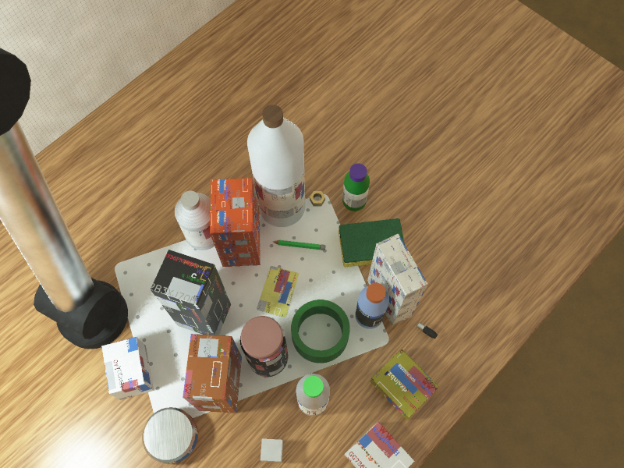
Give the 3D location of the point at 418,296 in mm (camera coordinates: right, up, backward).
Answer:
(166, -97, -1004)

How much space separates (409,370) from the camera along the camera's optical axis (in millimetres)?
1066

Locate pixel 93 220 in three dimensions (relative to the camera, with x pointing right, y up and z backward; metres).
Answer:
(-0.408, 0.026, -1.203)

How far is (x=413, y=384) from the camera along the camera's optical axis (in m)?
1.057

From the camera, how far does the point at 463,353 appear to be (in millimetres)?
1105

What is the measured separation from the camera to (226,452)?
41.07 inches

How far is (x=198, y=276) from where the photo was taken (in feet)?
3.082

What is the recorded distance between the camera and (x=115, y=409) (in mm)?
1070

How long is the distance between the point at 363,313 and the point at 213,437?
31.8 cm

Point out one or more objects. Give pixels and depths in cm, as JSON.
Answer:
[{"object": "nut", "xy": [319, 202], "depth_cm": 120.1}, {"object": "box", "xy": [235, 221], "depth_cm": 102.8}]

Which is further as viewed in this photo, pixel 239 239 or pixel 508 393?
pixel 508 393

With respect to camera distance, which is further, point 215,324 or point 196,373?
point 215,324

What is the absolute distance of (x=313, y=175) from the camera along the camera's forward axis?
4.067ft

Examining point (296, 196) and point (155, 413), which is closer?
point (155, 413)

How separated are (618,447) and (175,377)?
48.78 inches

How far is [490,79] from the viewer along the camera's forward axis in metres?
1.325

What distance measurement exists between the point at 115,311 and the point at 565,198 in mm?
850

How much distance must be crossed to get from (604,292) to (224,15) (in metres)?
1.303
